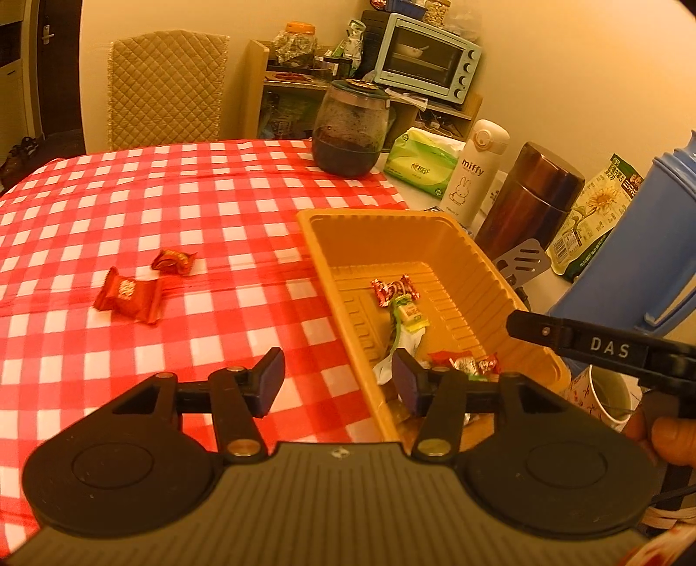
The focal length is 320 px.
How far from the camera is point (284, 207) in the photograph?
454 mm

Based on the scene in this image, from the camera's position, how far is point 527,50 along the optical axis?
838 millimetres

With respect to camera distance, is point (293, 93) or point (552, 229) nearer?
point (552, 229)

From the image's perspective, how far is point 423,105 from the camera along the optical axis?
3.490ft

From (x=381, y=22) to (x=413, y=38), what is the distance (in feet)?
0.45

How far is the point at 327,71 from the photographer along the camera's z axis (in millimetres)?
971

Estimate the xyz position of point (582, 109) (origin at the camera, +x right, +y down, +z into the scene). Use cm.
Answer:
(78.4, -53.1, 72.2)

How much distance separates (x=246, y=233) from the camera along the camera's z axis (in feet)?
1.30

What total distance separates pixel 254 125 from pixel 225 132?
0.36m

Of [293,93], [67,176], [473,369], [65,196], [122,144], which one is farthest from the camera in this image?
[293,93]

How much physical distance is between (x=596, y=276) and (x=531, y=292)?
0.16 metres

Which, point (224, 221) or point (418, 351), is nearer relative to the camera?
point (418, 351)

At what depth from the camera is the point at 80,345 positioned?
0.23 meters

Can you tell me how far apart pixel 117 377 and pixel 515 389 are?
0.29 metres

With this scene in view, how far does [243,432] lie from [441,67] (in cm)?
141.3

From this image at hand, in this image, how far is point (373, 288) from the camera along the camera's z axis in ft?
1.22

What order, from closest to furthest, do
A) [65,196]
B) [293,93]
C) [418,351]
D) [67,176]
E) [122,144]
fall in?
[418,351]
[65,196]
[67,176]
[122,144]
[293,93]

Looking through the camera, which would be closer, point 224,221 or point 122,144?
point 224,221

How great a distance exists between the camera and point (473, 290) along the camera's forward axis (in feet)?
1.20

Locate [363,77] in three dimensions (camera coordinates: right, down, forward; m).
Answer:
(0.093, -0.759, 1.084)

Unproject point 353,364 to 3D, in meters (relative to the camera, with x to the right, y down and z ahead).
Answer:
(0.011, 0.063, 0.224)

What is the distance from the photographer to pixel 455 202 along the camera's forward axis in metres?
0.51

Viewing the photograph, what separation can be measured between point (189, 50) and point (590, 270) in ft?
3.97
